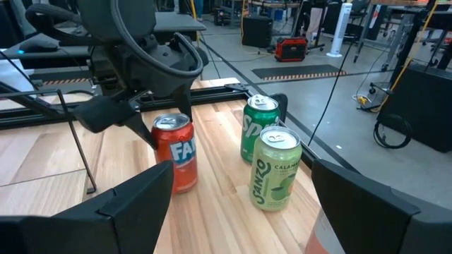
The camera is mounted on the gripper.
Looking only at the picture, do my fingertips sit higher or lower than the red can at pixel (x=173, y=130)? lower
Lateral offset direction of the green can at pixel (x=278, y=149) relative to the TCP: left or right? right
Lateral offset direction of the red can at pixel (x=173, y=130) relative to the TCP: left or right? left
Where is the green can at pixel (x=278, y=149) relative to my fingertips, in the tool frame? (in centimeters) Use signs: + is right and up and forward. 5.9, -7.4, 17.1
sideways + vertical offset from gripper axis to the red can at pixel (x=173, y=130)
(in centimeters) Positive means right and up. -8.2, -5.9
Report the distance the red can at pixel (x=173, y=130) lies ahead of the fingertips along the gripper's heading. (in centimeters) 20.1
